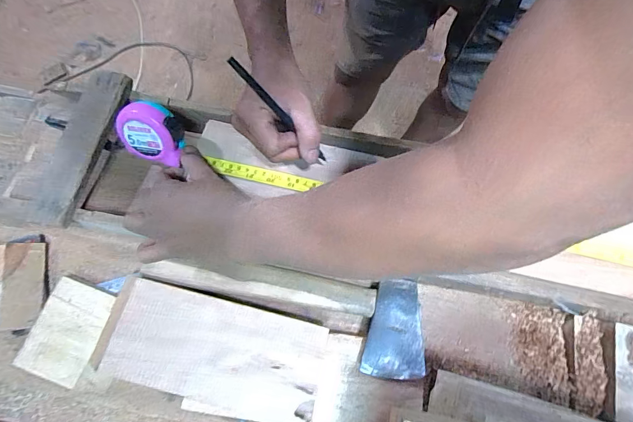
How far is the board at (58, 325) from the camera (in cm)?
40.5
